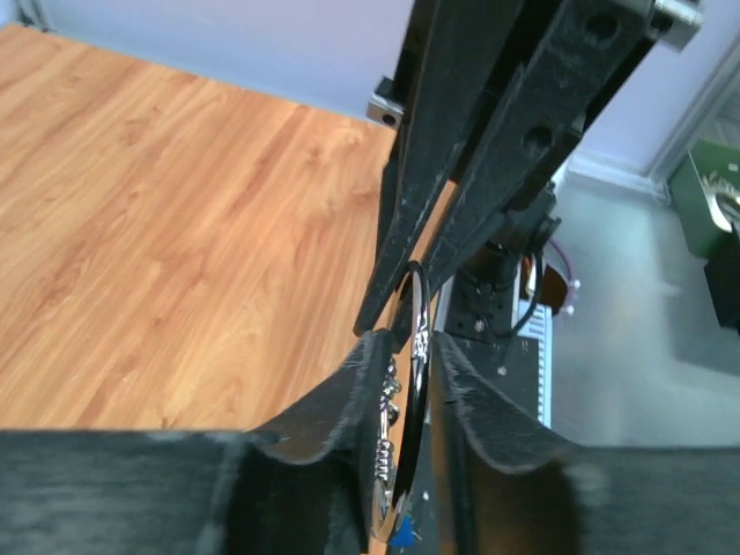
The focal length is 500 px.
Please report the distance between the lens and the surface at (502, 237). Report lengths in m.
Estimated at 0.484 metres.
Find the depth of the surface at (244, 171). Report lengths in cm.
Depth: 64.6 centimetres.
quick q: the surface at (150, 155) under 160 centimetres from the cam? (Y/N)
Y
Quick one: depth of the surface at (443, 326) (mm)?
It's about 527 millimetres away.
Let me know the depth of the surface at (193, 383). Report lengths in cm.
Its depth is about 46.1 centimetres.
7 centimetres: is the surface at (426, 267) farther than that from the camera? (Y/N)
Y
